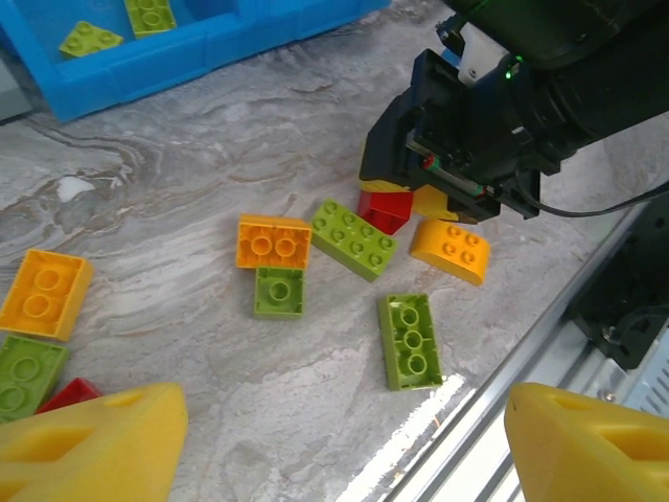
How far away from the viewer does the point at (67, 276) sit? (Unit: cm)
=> approximately 24.2cm
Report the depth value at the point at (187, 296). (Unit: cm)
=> approximately 27.2cm
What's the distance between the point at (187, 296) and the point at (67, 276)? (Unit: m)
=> approximately 0.070m
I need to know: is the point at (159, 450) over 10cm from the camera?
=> no
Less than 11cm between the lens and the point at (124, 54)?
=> no
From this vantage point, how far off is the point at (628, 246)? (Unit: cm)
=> approximately 37.3cm
